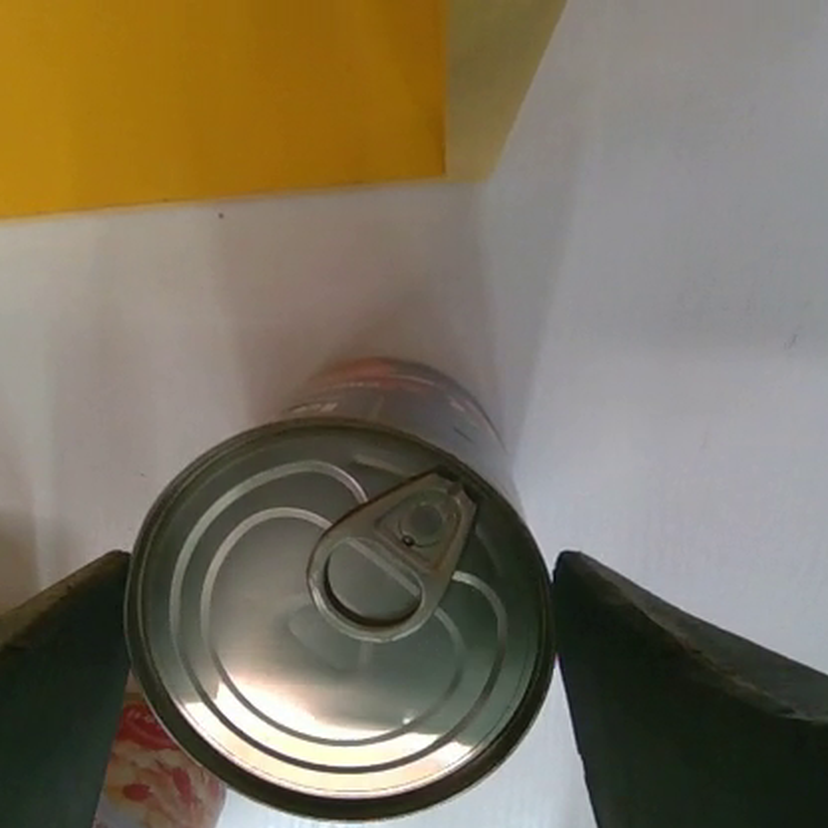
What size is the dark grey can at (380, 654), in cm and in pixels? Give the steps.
Real span ~ 7.3 cm
Endpoints: (237, 438), (468, 785)
Apparent span = sqrt((468 - 237)**2 + (785 - 438)**2) = 417 px
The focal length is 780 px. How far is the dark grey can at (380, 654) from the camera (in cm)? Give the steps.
Distance from the camera = focal length * real span / apparent span = 780 * 7.3 / 417 = 13.7 cm
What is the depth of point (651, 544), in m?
0.23
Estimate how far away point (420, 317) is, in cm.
22.4
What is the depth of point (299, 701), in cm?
13.8
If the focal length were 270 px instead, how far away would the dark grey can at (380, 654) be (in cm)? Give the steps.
Distance from the camera = focal length * real span / apparent span = 270 * 7.3 / 417 = 4.7 cm
